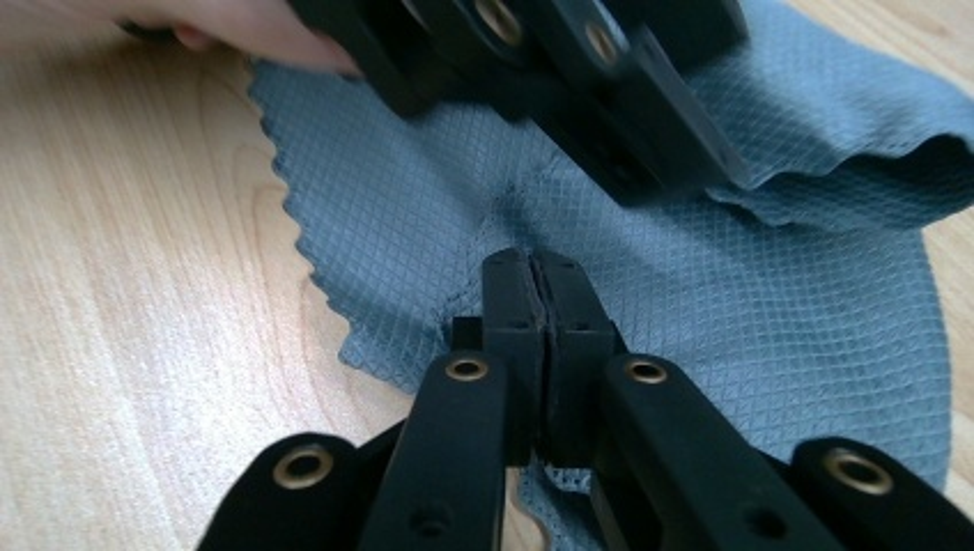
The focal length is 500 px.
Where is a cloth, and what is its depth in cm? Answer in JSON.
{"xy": [761, 281], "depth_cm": 10.7}
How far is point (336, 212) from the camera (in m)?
0.109
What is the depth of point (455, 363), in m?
0.072
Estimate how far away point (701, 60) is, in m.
0.125
